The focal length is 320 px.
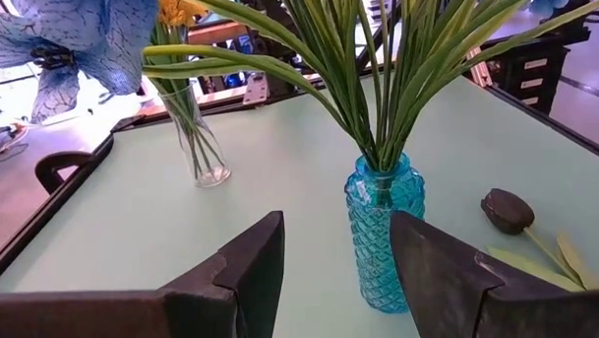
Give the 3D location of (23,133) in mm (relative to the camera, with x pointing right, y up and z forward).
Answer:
(-2962, 379, 3461)

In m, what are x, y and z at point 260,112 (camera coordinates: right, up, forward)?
(-0.079, 0.114, 0.649)

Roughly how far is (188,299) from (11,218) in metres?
2.843

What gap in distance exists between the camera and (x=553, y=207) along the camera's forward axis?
310mm

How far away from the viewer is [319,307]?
0.275 metres

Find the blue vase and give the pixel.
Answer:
[385,228]

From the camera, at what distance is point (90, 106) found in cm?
375.6

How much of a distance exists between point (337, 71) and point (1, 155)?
4.120m

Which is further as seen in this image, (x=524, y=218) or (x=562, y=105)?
(x=562, y=105)

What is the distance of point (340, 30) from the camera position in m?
0.130

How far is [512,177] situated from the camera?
1.165 feet

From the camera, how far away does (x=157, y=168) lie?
0.544 m

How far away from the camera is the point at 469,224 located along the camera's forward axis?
31.4cm

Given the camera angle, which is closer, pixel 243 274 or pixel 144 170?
pixel 243 274

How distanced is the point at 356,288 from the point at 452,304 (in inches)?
9.07

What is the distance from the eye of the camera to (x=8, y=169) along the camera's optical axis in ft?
9.183

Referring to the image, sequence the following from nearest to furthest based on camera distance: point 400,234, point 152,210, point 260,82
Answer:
point 400,234, point 152,210, point 260,82

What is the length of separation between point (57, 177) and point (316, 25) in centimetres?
63.1
